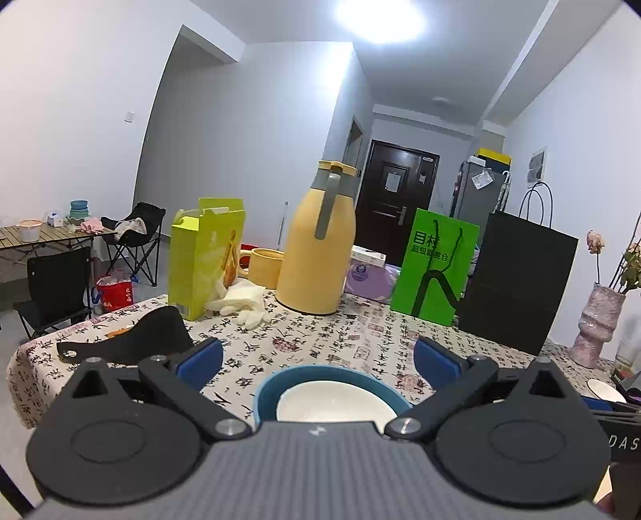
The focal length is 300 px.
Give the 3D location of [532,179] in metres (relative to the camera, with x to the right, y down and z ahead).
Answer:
(1.858, -0.762, 2.039)

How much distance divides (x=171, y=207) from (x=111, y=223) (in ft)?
4.709

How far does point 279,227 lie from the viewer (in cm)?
311.4

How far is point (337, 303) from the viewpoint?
65.6 cm

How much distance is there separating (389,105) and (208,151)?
305.2 cm

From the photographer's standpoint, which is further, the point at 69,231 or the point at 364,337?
the point at 69,231

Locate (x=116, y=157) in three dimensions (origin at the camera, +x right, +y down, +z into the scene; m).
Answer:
(-1.745, -0.945, 2.023)

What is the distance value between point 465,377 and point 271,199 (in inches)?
123.69

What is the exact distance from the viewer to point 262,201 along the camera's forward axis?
3.106 m

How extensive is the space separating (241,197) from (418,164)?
309.8 centimetres

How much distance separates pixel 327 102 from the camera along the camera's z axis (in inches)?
109.02

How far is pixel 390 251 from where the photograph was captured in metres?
4.963

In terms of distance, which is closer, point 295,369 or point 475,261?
point 295,369

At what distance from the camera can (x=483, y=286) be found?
26.96 inches

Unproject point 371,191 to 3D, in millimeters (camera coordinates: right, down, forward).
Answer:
(894, -1288, 4950)

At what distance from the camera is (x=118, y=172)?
2.101m

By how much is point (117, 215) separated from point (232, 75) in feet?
6.999

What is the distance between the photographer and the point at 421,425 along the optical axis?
6.0 cm

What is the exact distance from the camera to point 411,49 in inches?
95.41

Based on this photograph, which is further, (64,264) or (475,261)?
(64,264)

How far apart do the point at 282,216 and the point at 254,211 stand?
1.079 ft

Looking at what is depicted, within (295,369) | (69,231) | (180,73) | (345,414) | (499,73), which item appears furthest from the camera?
(180,73)

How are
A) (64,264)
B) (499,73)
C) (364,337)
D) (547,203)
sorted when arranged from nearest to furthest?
1. (364,337)
2. (64,264)
3. (547,203)
4. (499,73)
